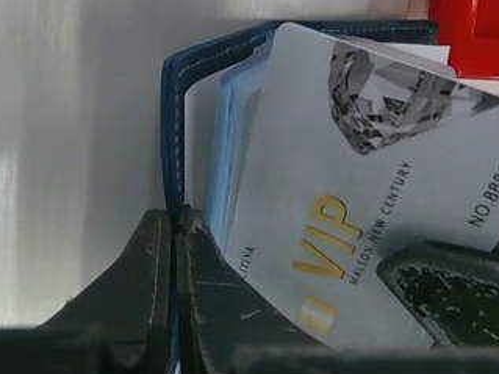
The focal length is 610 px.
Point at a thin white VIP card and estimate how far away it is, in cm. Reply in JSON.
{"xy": [377, 157], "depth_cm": 12.8}
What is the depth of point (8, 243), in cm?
17.2
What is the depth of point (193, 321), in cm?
8.1
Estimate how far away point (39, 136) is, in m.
0.167
